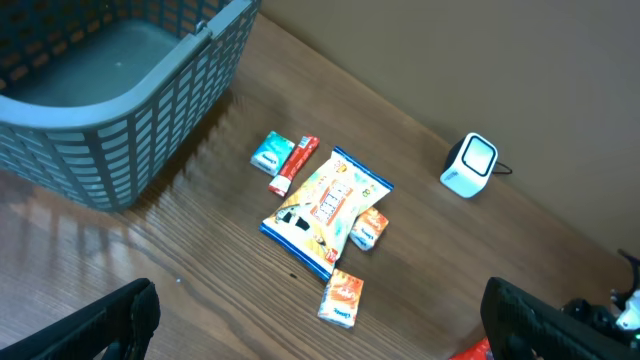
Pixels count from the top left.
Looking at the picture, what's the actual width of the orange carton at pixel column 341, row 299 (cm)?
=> 5.6 cm wide.
